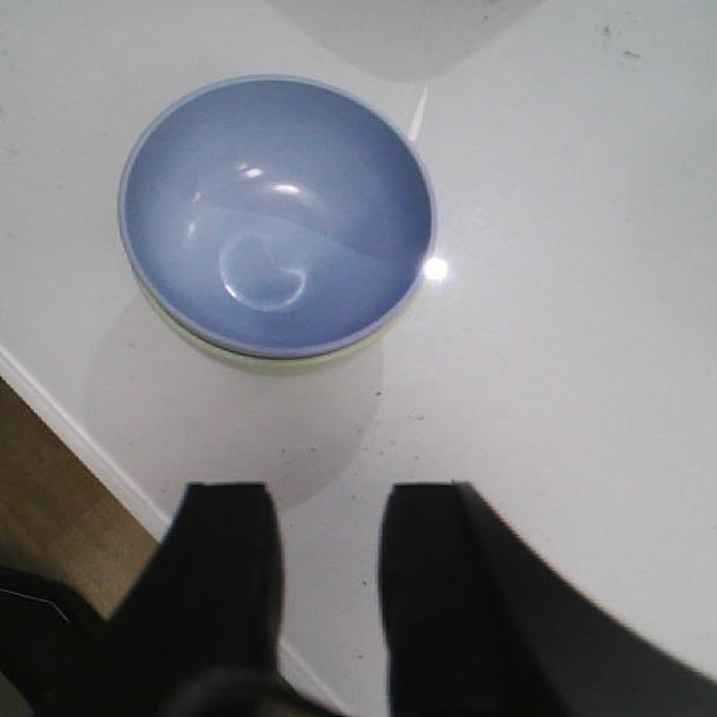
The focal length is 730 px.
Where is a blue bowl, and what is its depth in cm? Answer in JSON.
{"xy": [277, 215], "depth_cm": 37.3}
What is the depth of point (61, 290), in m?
0.372
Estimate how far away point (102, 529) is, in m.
1.032
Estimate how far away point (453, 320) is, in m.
0.377
